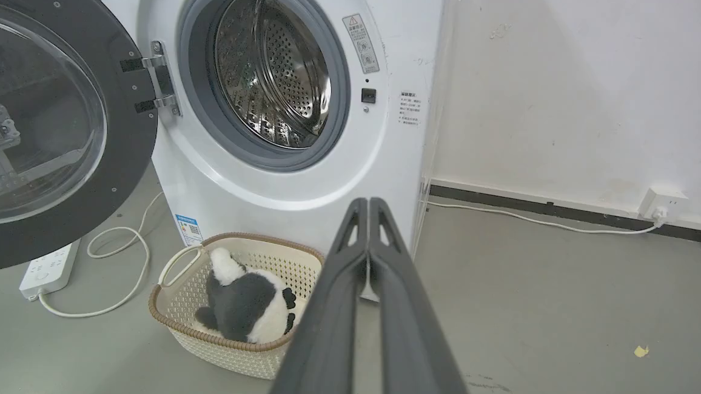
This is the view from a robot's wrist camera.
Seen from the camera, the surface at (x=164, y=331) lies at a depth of 64.8 centimeters.
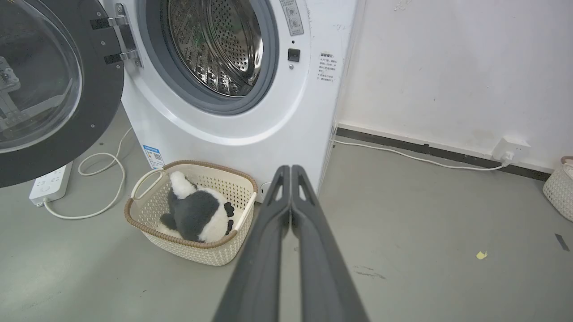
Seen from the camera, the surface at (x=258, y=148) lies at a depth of 55.3 centimeters.
